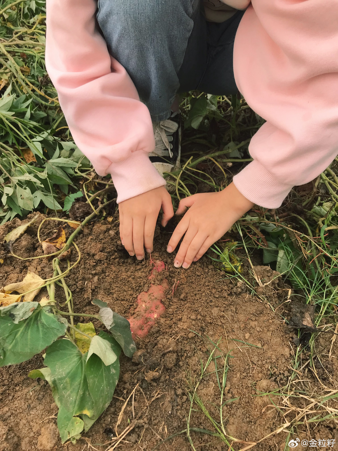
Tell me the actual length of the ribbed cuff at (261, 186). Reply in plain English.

7.1 cm, roughly.

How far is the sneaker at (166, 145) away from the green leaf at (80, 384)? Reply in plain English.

Straight line: 39.1 cm.

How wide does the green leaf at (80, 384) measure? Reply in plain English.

It's about 8.6 cm across.

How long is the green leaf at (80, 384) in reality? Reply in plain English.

It measures roughly 12.1 cm.

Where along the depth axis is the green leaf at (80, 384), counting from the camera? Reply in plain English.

I'd say 40.5 cm.

